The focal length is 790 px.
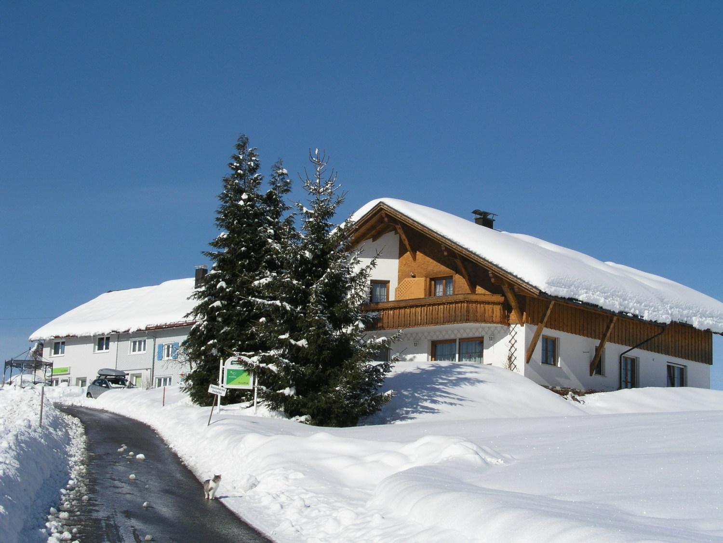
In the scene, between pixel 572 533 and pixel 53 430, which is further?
pixel 53 430

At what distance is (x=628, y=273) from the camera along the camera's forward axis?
39.2m

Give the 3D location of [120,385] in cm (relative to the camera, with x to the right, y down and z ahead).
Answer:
(-1360, 644, 4438)

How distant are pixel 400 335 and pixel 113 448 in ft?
26.3

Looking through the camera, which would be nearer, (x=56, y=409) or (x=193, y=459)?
(x=193, y=459)

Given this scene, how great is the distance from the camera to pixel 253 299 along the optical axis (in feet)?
72.8

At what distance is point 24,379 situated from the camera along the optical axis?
5269 centimetres

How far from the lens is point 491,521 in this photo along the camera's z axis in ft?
28.4

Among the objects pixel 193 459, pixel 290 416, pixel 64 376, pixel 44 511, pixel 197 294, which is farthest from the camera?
pixel 64 376

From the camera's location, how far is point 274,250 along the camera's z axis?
22906 mm

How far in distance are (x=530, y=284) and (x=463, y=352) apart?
5.08m

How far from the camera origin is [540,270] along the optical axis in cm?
2672

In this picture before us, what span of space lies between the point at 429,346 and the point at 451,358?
104 cm

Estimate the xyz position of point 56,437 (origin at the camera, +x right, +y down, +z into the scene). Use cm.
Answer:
(-683, 371, 1764)

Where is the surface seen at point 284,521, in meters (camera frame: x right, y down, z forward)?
(-1.03, 3.33, 10.52)

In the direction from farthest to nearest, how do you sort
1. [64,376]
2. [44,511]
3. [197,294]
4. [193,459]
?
1. [64,376]
2. [197,294]
3. [193,459]
4. [44,511]

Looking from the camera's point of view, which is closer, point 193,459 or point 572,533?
point 572,533

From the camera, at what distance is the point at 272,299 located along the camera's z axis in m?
24.1

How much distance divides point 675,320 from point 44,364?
37165 millimetres

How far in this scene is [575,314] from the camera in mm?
30406

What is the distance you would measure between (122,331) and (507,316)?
29773mm

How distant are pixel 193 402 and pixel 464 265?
36.9 feet

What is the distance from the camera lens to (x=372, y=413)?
856 inches
